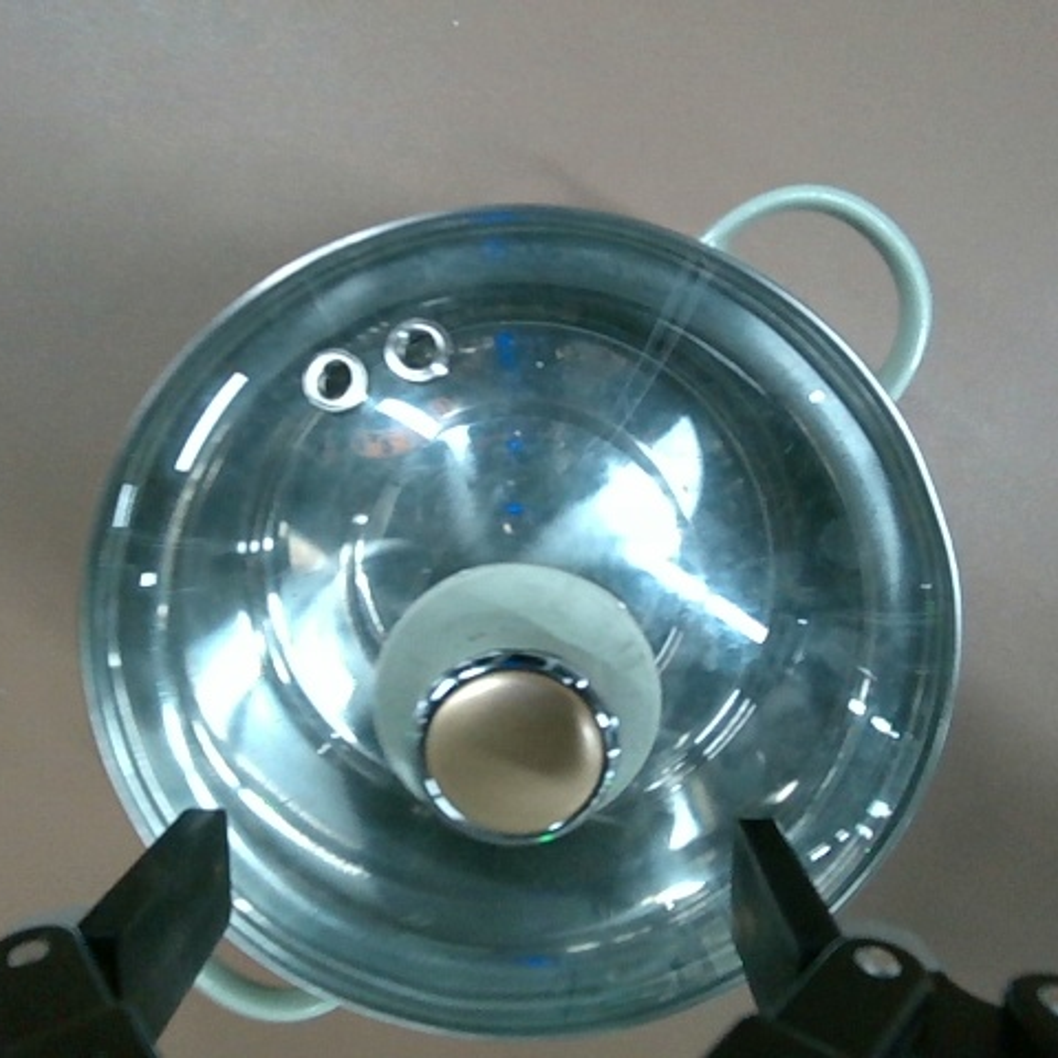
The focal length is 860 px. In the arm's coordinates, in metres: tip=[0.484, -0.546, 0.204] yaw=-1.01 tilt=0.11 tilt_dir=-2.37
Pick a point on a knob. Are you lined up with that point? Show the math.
Knob: at (521, 746)
Going straight down, the gripper lands at: (484, 822)
Offset right in the picture ≈ 0.008 m
Offset up in the picture ≈ 0.016 m
Picture right, in the arm's axes = (cos(yaw), sin(yaw)) = (cos(-1.01), sin(-1.01)) = (0.532, -0.847)
Picture up, in the arm's axes = (-sin(yaw), cos(yaw)) = (0.847, 0.532)
Move = offset right · picture right + offset up · picture up = 0.008 · (0.532, -0.847) + 0.016 · (0.847, 0.532) = (0.018, 0.002) m
Target = tip + move = (0.484, -0.546) + (0.018, 0.002) = (0.502, -0.544) m
Distance to move = √(0.018² + 0.002²) = 0.018 m
Lined up (within 0.02 m)? 0.018 < 0.02, so yes
